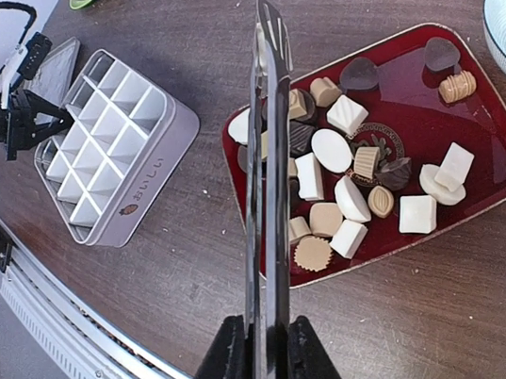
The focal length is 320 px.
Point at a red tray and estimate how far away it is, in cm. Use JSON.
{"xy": [411, 120], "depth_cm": 24.8}
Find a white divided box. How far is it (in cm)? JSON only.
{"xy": [105, 170], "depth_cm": 30.7}
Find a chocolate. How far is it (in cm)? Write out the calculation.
Location: (394, 173)
Opposite edges: (391, 162), (401, 188)
Span in pixels = sqrt((401 - 391)^2 + (188 - 162)^2) = 28 px
Physical span: about 2.1 cm
Distance from the camera = focal length * physical span / span in pixels = 320 * 2.1 / 28 = 24.0 cm
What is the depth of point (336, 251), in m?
0.234
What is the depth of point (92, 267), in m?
0.346
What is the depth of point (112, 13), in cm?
48.1
